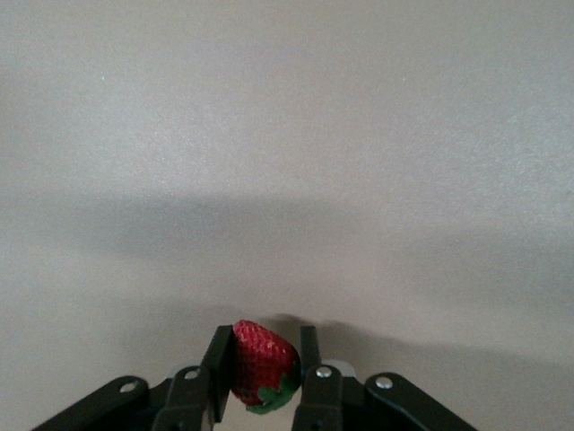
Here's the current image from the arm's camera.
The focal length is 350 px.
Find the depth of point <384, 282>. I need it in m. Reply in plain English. The depth is 0.161 meters.
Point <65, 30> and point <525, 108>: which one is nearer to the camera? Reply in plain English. Point <525, 108>, by the look of it.
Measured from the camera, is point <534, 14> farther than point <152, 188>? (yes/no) No.
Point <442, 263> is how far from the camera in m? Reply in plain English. I'd estimate 0.156 meters.
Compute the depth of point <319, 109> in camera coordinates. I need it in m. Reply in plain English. 0.163 meters from the camera.
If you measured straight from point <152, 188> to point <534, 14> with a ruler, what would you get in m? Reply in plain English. About 0.191 meters apart.
